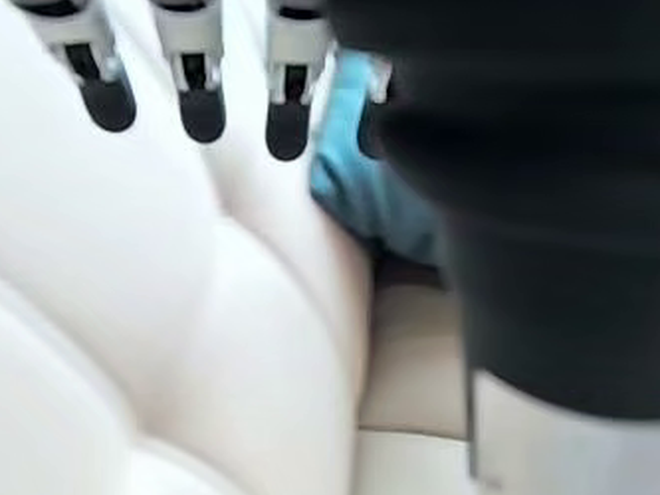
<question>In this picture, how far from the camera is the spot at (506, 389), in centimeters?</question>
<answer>Roughly 7.8 cm.</answer>
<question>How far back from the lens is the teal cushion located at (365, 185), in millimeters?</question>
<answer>566 mm or so.</answer>
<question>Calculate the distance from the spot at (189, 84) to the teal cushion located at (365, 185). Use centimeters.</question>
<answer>~41.5 cm</answer>
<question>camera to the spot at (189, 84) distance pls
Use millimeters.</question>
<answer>Looks like 158 mm.</answer>
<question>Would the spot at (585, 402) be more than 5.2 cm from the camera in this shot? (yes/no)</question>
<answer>yes</answer>
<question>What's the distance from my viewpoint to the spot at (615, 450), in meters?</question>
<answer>Depth: 0.076 m.</answer>
